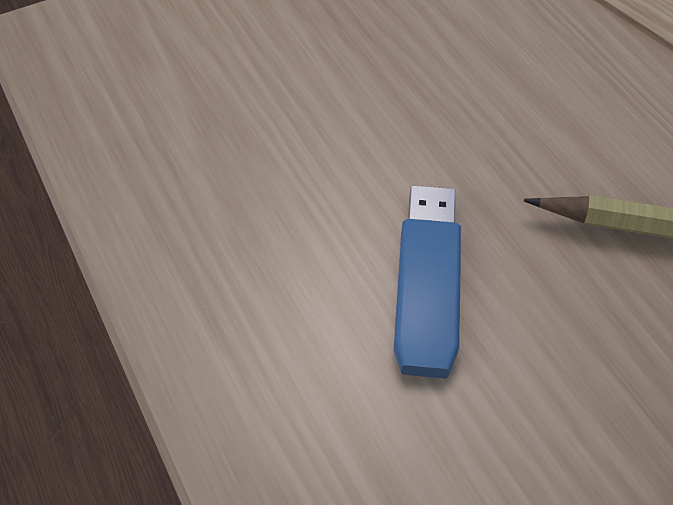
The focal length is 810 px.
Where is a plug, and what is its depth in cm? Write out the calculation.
Pixel: (428, 285)
Edges: (398, 280), (460, 284)
Size in pixels = sqrt((460 - 398)^2 + (284 - 280)^2) = 62 px
True size ≈ 1.5 cm
Depth = focal length * true size / size in pixels = 810 * 1.5 / 62 = 19.6 cm
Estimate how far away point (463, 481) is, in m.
0.180
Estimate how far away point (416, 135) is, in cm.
23.6
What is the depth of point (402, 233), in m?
0.209
